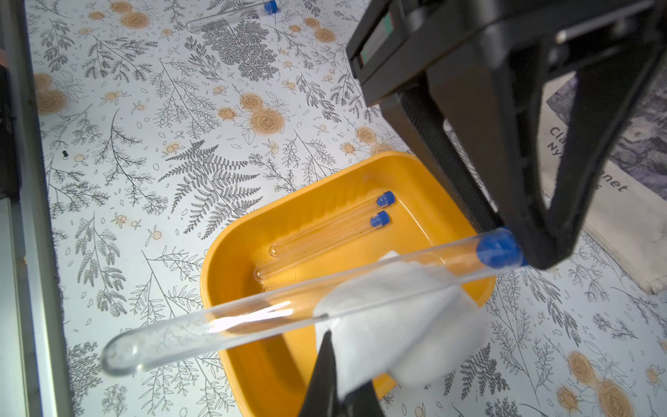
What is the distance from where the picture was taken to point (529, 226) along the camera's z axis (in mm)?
75

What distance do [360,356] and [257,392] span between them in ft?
0.46

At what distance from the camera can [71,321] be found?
20.8 cm

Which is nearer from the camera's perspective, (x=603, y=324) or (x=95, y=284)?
(x=95, y=284)

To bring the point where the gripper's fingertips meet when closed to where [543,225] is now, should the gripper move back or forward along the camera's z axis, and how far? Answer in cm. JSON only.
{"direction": "back", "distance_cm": 1.9}

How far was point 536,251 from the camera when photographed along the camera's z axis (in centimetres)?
7.9

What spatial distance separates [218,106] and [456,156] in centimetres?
34.1

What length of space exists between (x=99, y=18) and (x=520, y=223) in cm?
58.7

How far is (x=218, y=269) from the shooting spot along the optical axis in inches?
7.58

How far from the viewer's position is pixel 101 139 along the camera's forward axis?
0.925 feet

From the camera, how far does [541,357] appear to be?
25.5 centimetres

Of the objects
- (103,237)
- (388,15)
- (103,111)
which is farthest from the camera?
(103,111)

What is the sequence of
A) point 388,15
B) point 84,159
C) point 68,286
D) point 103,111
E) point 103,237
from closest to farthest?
point 388,15
point 68,286
point 103,237
point 84,159
point 103,111

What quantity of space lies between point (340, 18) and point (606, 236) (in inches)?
21.57

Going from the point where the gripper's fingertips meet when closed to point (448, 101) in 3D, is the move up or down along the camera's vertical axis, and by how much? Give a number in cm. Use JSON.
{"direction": "up", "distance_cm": 7.8}

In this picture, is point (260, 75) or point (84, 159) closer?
point (84, 159)

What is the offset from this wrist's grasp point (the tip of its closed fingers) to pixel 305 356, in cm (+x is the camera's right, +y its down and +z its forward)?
(-3.0, 7.8, 12.7)

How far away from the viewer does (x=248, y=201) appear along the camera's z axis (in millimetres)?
278

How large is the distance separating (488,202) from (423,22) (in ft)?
0.22

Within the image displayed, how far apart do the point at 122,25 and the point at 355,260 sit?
1.603 feet

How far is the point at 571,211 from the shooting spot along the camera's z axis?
0.255 feet

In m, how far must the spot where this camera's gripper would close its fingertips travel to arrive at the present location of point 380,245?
0.19

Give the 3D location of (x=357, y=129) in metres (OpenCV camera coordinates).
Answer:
(0.031, -0.112, 0.348)

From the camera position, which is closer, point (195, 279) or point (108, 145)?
point (195, 279)

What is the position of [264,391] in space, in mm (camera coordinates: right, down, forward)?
(-56, 130, 180)

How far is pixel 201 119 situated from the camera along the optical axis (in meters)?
0.32

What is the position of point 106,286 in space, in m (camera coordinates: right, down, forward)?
(-0.221, 0.067, 0.223)
